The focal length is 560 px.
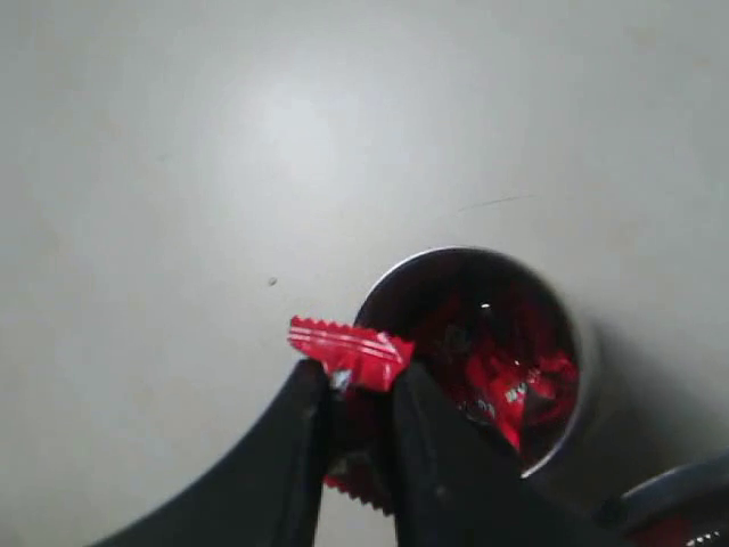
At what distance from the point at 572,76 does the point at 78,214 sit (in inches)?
10.99

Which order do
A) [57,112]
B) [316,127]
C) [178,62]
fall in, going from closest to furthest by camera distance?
[316,127] → [178,62] → [57,112]

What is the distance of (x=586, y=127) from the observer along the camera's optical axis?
229mm

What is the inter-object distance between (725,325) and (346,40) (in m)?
0.207

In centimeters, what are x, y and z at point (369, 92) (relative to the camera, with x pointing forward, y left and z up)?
(27.3, -0.3, 7.6)

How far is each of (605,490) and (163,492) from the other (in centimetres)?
19.9

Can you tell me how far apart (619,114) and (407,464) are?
0.188 metres

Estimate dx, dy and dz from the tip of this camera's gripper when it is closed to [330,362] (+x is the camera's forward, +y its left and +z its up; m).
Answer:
(-0.007, 0.006, 0.009)

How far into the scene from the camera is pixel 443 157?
0.824 ft

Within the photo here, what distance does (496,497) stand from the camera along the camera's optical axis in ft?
0.227

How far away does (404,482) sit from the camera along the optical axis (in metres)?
0.091

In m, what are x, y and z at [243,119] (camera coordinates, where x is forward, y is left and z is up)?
(0.301, 0.064, 0.070)

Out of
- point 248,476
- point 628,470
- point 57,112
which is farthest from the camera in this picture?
point 57,112

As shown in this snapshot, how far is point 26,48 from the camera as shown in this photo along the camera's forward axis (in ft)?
1.267

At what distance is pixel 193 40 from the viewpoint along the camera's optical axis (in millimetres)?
326

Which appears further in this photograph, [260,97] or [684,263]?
[260,97]

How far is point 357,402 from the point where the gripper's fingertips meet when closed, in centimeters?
1.3

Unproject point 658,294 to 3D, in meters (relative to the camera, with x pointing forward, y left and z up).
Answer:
(0.207, -0.108, -0.016)

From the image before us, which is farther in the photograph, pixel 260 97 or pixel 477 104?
pixel 260 97

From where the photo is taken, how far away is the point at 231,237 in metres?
0.288

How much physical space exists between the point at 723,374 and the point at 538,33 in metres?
0.153

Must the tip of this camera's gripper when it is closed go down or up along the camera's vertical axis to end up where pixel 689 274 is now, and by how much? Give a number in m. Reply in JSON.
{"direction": "up", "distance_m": 0.023}

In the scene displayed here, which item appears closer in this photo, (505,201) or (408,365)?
(408,365)

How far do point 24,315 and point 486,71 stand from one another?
294 mm

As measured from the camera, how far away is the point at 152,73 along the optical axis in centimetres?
33.4

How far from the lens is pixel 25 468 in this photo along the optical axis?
312 millimetres

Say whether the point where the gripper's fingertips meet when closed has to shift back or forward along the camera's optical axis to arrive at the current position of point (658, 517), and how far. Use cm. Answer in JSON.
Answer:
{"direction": "forward", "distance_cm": 5.0}
